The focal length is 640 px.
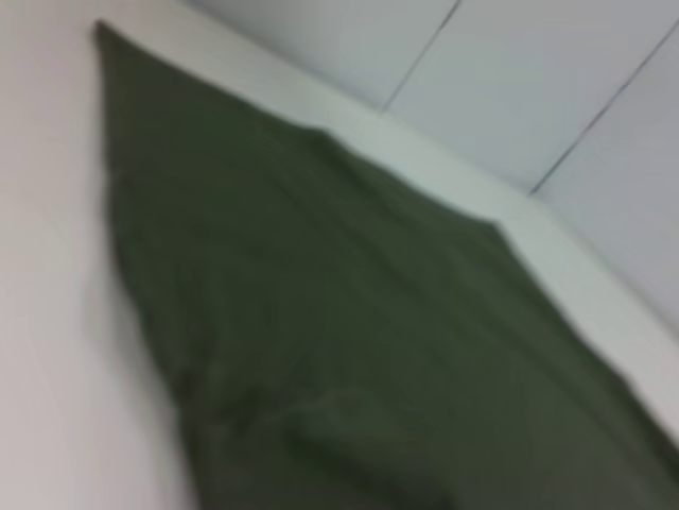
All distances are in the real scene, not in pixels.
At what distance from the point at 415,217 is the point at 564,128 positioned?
1.950 ft

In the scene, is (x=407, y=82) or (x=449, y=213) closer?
(x=449, y=213)

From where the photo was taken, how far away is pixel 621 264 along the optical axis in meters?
1.034

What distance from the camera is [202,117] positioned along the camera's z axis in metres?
0.520

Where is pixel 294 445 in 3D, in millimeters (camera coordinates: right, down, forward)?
(-15, 75, 262)

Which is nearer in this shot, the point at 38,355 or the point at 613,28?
the point at 38,355

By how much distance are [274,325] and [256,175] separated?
0.181 m

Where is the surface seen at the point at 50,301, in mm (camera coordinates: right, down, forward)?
(-115, 17, 267)

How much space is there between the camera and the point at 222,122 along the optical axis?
538 mm

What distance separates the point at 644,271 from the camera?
1.002 m

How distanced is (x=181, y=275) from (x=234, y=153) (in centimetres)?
19.4

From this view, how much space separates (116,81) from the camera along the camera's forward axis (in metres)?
0.481

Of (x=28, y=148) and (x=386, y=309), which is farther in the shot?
(x=386, y=309)

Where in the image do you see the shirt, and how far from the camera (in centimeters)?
(350, 320), 39.9 centimeters

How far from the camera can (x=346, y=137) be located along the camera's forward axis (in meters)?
0.743

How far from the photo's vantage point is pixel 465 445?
1.180 feet

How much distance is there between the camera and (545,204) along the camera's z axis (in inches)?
45.82

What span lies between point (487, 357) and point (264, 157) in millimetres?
237
